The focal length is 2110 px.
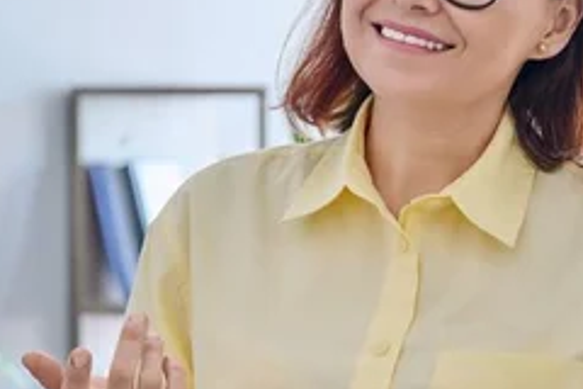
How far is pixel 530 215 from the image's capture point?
4.37 ft

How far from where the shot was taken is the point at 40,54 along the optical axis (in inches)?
106

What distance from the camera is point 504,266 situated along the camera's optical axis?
1.31m

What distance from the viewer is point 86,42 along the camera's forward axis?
2.75 metres

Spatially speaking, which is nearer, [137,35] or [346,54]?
[346,54]

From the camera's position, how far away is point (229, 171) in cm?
139

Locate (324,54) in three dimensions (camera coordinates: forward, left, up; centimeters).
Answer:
(142, -2, 9)

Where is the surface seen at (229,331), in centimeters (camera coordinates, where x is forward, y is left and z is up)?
(133, 4, -9)

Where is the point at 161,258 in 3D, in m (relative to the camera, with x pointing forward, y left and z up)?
(1.37, 0.08, -0.04)

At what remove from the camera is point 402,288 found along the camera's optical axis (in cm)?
130

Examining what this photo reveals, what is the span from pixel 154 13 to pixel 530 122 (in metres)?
1.50

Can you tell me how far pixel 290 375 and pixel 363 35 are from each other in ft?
0.70

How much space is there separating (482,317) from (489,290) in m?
0.02

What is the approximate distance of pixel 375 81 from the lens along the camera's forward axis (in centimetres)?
128

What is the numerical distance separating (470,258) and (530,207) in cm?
6

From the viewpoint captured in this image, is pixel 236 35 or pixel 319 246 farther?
pixel 236 35

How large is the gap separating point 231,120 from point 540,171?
1.59 metres

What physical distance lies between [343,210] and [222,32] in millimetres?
1620

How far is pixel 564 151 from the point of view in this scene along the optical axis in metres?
1.38

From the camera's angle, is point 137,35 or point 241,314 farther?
point 137,35

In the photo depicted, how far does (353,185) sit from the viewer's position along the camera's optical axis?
4.34 ft
